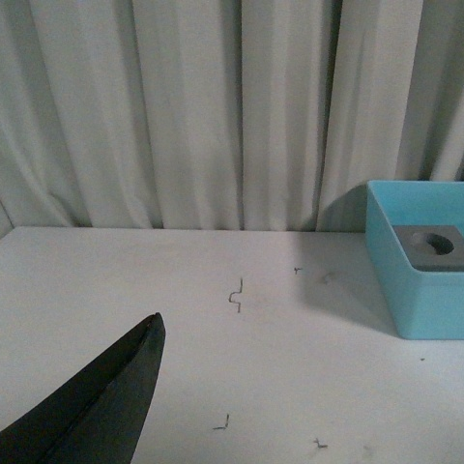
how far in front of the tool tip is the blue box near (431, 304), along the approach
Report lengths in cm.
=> 24.4
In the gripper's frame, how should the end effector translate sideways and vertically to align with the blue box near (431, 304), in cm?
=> right: 15.6, down: 20.0
